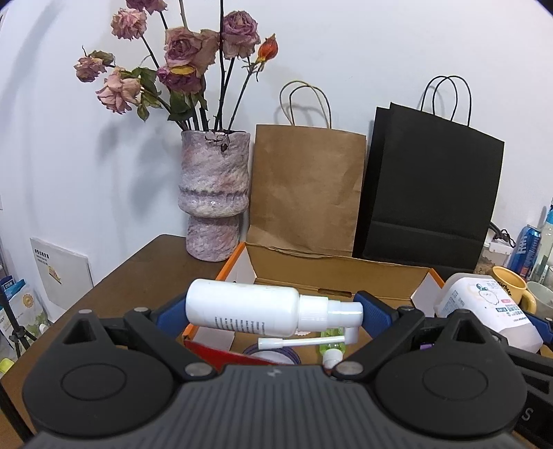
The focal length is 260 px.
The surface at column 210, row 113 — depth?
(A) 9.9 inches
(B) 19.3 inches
(B)
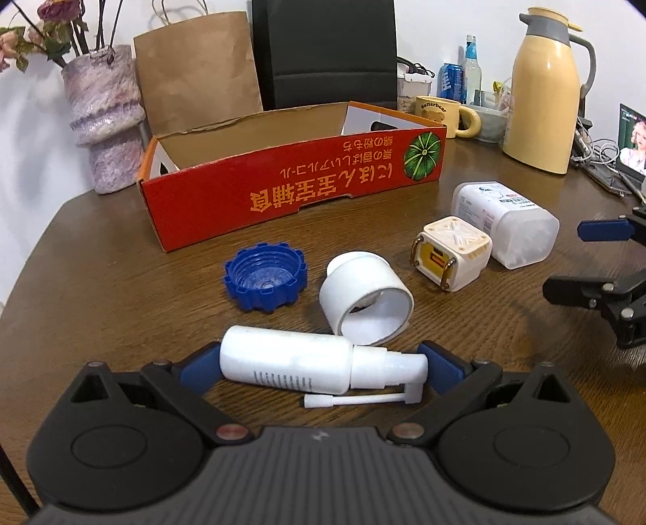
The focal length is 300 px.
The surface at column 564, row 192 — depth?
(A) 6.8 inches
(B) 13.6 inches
(B)
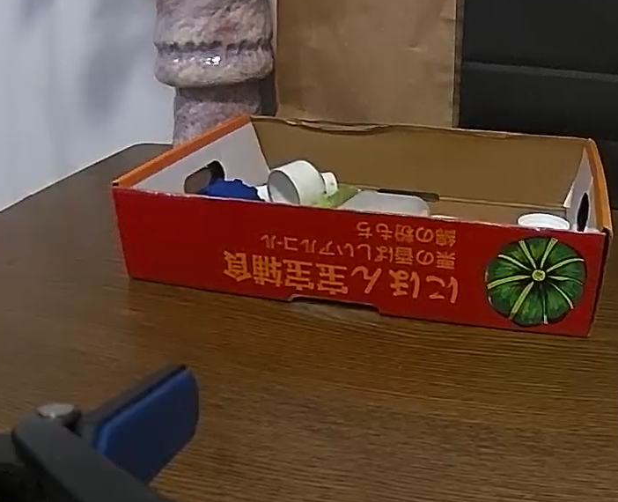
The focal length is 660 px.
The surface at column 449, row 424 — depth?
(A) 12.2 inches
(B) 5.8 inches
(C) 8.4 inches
(A)
